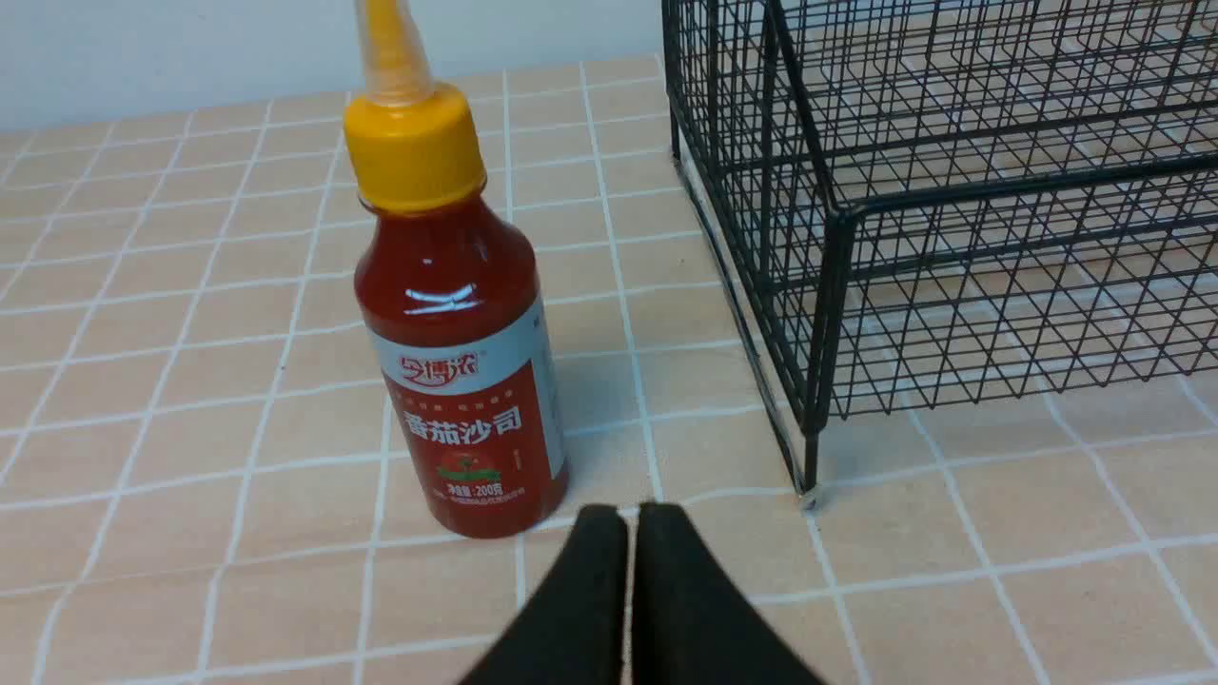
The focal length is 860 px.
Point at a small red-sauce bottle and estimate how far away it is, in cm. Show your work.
Pixel: (457, 322)
Opposite edges: (354, 280), (534, 253)
Size in pixels = sqrt((534 - 354)^2 + (280 - 253)^2) = 182 px
Actual size ≈ 4.8 cm
Distance = focal length * actual size / size in pixels = 860 * 4.8 / 182 = 22.7 cm
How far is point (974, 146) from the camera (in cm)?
44.0
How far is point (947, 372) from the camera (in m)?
0.321
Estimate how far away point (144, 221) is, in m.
0.448
